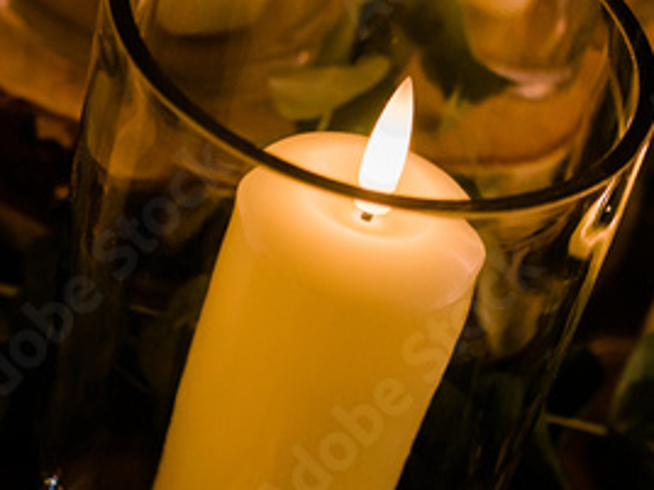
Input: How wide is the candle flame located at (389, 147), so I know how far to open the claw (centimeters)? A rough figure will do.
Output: Approx. 1 cm.
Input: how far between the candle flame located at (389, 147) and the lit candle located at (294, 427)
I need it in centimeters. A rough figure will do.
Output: Approx. 7 cm.
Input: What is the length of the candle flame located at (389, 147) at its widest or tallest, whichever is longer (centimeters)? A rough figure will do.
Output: Approx. 3 cm.
